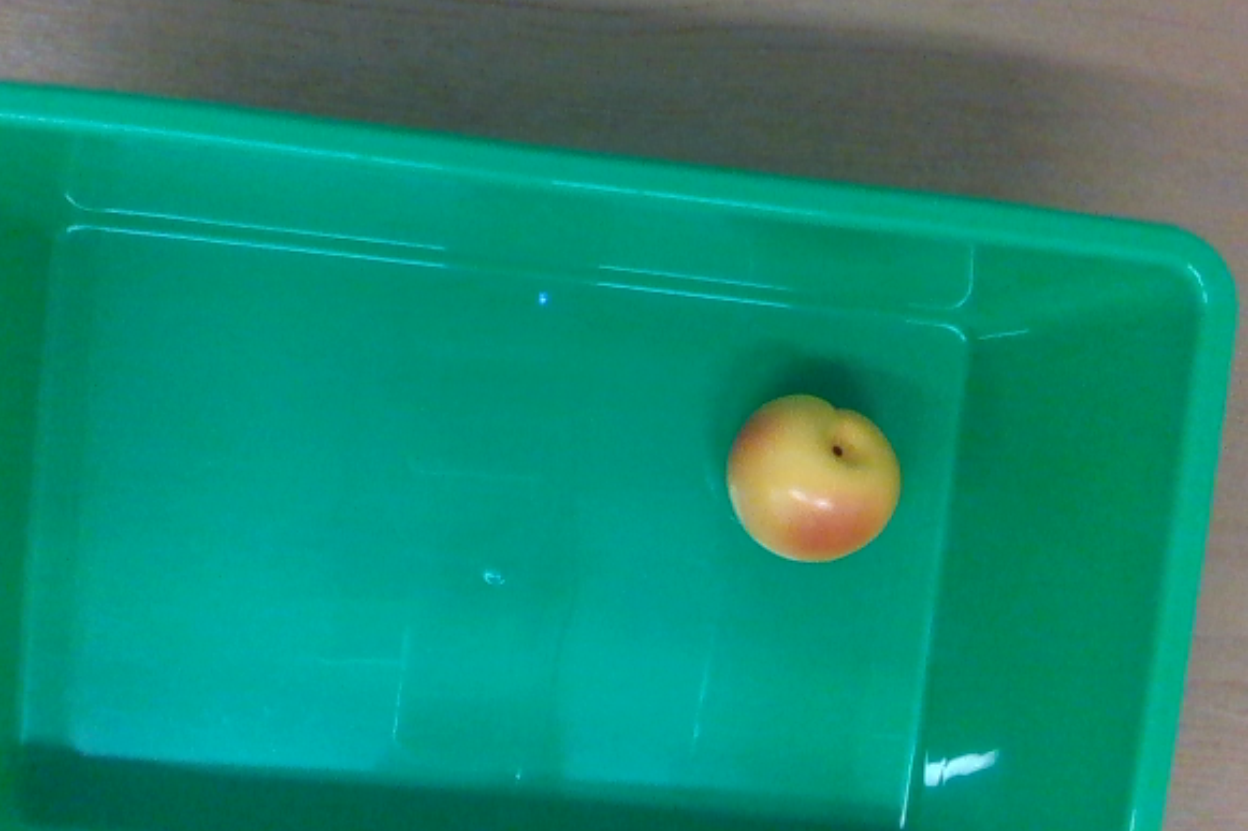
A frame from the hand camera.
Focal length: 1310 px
Operator: Let's figure out how wide the yellow-orange peach located at (813, 477) is.
Robot: about 6.0 centimetres
Operator: Which one is closer up, the green plastic bin located at (518, 159) or the yellow-orange peach located at (813, 477)?
Robot: the green plastic bin
